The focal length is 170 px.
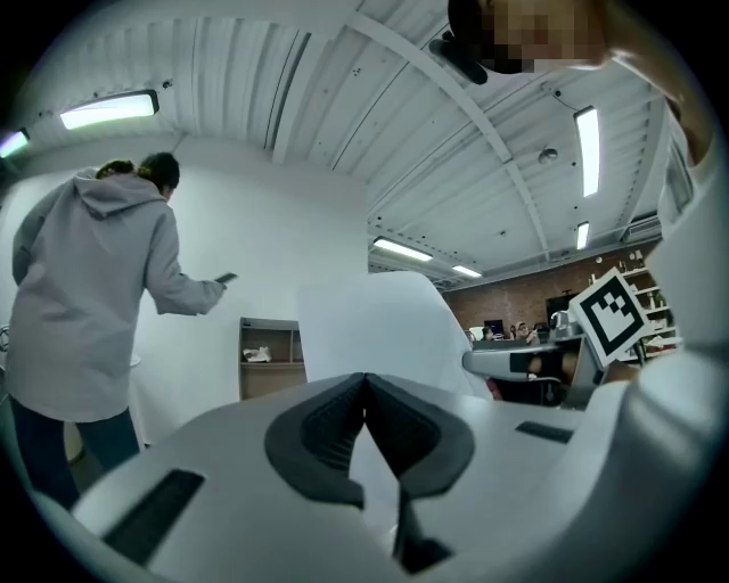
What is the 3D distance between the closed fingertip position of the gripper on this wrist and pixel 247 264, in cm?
127.6

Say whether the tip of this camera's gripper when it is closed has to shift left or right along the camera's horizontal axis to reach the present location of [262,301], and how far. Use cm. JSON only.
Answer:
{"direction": "left", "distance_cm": 70.2}

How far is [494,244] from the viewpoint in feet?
9.92

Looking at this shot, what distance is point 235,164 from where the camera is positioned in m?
1.07

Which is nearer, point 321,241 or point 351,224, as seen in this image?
point 321,241

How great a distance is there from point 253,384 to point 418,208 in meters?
2.70

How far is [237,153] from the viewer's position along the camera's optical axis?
1.08 m

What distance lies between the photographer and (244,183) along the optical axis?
110.5 cm

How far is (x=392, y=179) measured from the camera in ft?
5.82

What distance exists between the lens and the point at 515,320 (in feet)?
12.42

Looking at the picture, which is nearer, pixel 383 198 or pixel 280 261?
pixel 280 261

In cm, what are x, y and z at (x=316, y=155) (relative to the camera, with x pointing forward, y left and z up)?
(143.5, 48.6, 138.3)

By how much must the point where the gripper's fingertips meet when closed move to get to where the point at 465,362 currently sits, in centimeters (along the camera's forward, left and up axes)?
(6.7, -11.1, -3.0)

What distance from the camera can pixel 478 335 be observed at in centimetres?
285.7

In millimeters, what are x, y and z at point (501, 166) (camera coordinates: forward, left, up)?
(1356, -1537, 1403)

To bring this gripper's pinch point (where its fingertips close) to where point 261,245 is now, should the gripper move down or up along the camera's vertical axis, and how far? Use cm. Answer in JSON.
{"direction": "up", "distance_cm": 39.6}

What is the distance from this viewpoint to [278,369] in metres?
1.04

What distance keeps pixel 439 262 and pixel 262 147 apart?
389.5 cm

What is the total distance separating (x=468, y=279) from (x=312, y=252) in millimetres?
5075

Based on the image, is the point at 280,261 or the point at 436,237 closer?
the point at 280,261

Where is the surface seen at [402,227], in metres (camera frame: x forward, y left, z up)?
(2.717, -0.638, 1.080)

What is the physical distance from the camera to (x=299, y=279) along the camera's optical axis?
123.6cm

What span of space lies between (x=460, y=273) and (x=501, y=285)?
1310 millimetres

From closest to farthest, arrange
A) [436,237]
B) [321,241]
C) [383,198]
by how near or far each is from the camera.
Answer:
[321,241], [383,198], [436,237]

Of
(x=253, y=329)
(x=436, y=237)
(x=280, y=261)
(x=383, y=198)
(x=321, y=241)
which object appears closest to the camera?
(x=253, y=329)

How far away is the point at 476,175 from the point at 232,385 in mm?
2993

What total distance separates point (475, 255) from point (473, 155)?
277.6cm
